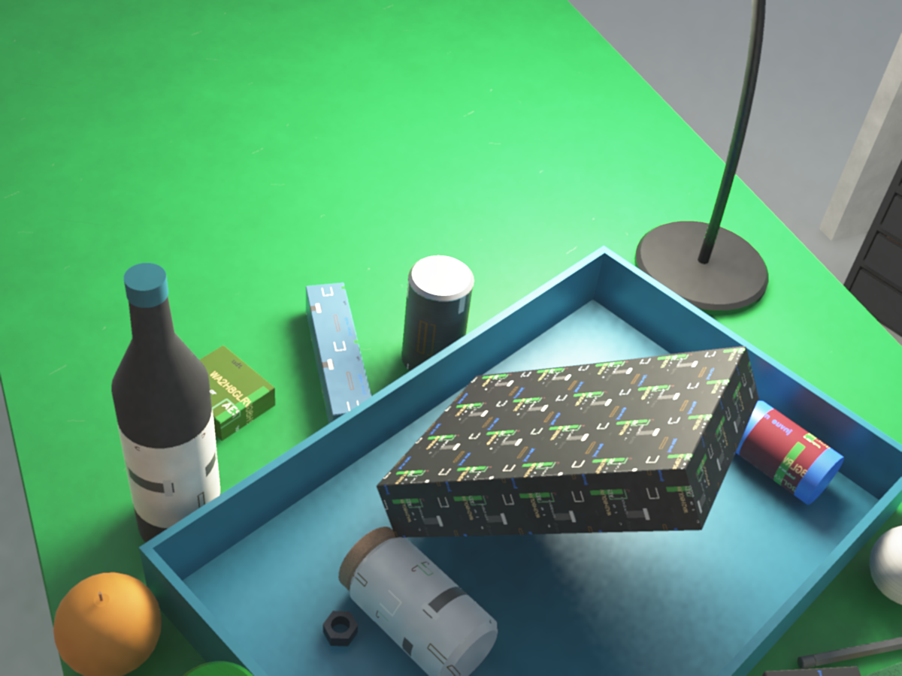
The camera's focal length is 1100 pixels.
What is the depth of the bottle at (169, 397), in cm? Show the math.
Real size ≈ 7.4 cm
Edge pixels: (114, 408), (209, 390)
Apparent size = √((209 − 114)² + (408 − 390)²) = 97 px
Distance from the camera = focal length × real size ÷ apparent size = 1100 × 7.4 ÷ 97 = 83.9 cm
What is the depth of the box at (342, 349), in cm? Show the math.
Real size ≈ 4.5 cm
Edge pixels: (315, 355), (359, 346)
Apparent size = √((359 − 315)² + (355 − 346)²) = 45 px
Distance from the camera = focal length × real size ÷ apparent size = 1100 × 4.5 ÷ 45 = 110.0 cm
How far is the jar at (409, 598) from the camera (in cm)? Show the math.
Real size ≈ 14.1 cm
Edge pixels: (353, 547), (479, 663)
Apparent size = √((479 − 353)² + (663 − 547)²) = 171 px
Distance from the camera = focal length × real size ÷ apparent size = 1100 × 14.1 ÷ 171 = 90.7 cm
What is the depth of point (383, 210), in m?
1.35
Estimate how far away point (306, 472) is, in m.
1.01
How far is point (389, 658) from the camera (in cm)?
92.7
